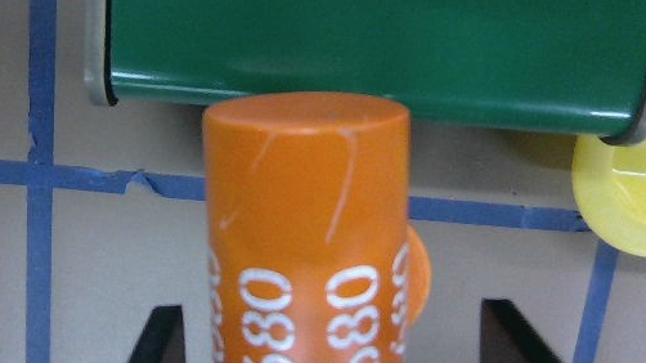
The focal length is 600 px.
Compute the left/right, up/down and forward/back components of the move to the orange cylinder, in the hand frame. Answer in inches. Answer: left 0.2 in / up 1.2 in / back 1.5 in
